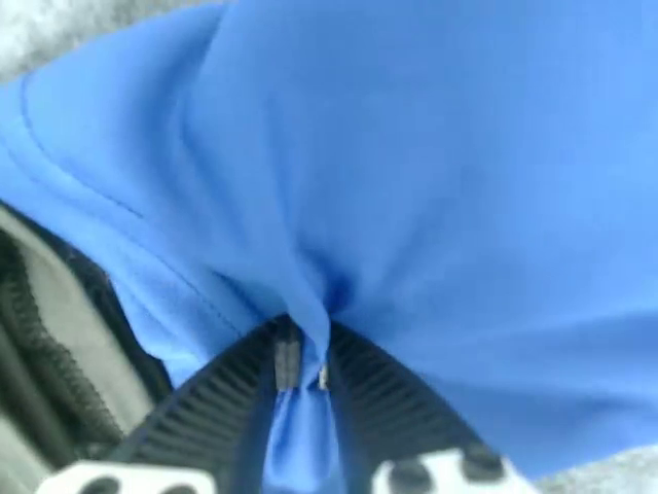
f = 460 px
**So how far away from us is point <418, 235> in this picture?**
Maybe 12.8 cm.

**How far away from the viewer does point <228, 363> sit?**
Somewhere near 10.8 cm.

**Given point <510, 130> and point <454, 337>, return the one farther from the camera.**
Probably point <454, 337>.

**Estimate the distance from the camera to point <228, 333>.**
Close to 13.0 cm.

**dist point <418, 235> to point <228, 333>?**
~6.0 cm

**Determine the distance from point <437, 326> to point <228, 363>.**
Approximately 6.4 cm.

**what is distance of point <382, 269> to the camera**
I'd say 13.1 cm.

